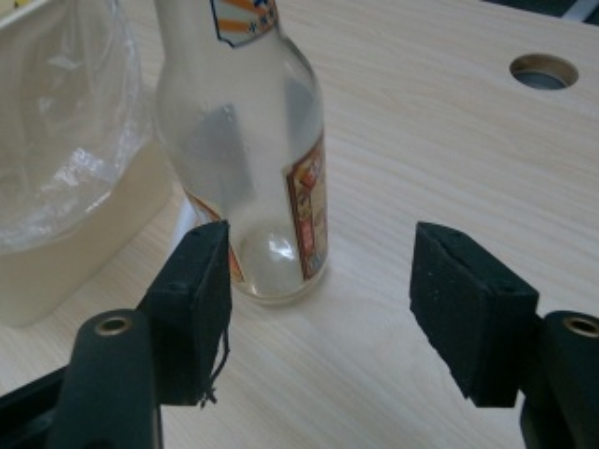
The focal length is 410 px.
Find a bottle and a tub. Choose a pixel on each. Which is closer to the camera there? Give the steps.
Bottle: pixel (251, 159), depth ~ 13.8 cm
Tub: pixel (30, 260), depth ~ 21.1 cm
Compare the depths: 13.8 < 21.1
Answer: bottle
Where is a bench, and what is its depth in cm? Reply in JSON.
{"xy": [487, 169], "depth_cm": 27.3}
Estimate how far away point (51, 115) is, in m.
0.18
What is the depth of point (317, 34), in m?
0.39
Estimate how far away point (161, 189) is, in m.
0.27
